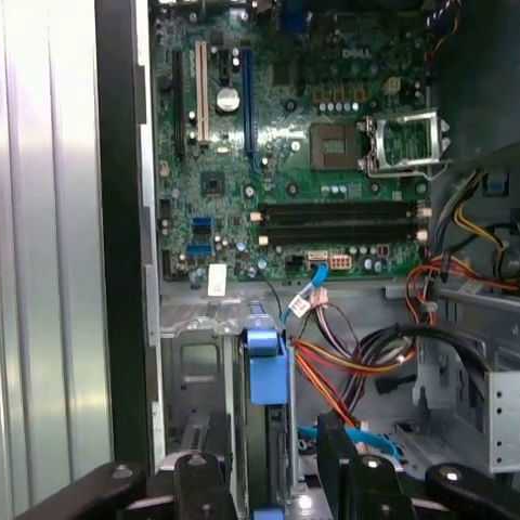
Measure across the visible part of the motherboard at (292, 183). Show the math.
Physical size: about 21.9 cm
Edge pixels: (289, 30), (294, 276)
Size in the image = sqrt((294 - 289)^2 + (276 - 30)^2) = 246 px
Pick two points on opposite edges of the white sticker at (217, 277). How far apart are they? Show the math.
Physical size: about 2.4 cm
Edge pixels: (217, 264), (217, 296)
Size in the image = 296 - 264 = 32 px
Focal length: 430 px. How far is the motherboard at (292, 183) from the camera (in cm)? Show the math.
Depth = focal length * physical size / size in the image = 430 * 21.9 / 246 = 38.3 cm
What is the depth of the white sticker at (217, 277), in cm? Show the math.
Depth = focal length * physical size / size in the image = 430 * 2.4 / 32 = 32.2 cm
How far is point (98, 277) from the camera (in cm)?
40.0
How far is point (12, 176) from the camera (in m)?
0.393
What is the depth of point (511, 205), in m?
0.403
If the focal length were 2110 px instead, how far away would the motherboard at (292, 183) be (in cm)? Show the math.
Depth = focal length * physical size / size in the image = 2110 * 21.9 / 246 = 187.8 cm
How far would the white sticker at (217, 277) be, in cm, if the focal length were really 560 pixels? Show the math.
Depth = focal length * physical size / size in the image = 560 * 2.4 / 32 = 42.0 cm
